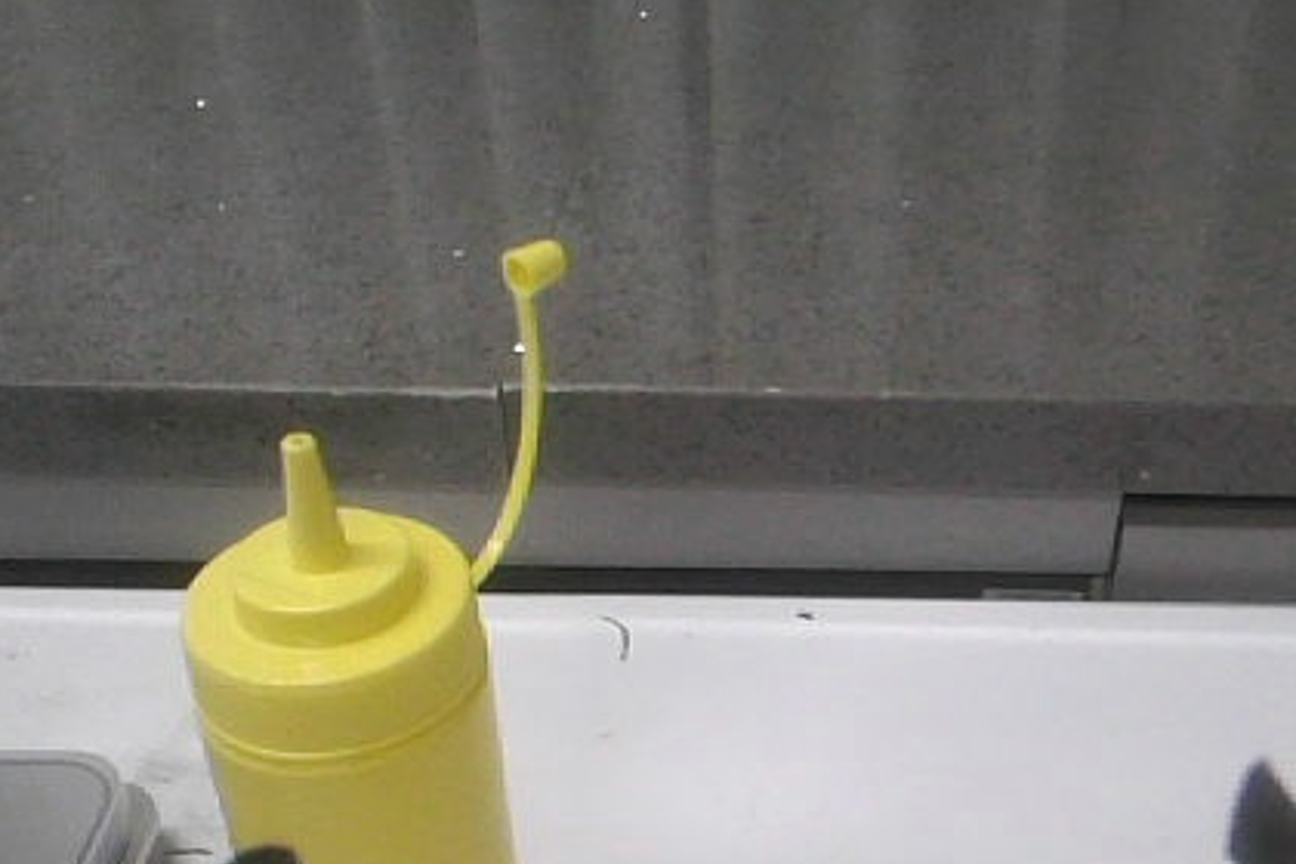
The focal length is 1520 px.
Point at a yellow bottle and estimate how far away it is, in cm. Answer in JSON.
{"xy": [334, 627], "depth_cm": 30.4}
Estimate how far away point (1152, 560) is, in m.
0.577
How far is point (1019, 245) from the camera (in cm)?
62.1
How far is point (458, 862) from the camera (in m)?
0.342
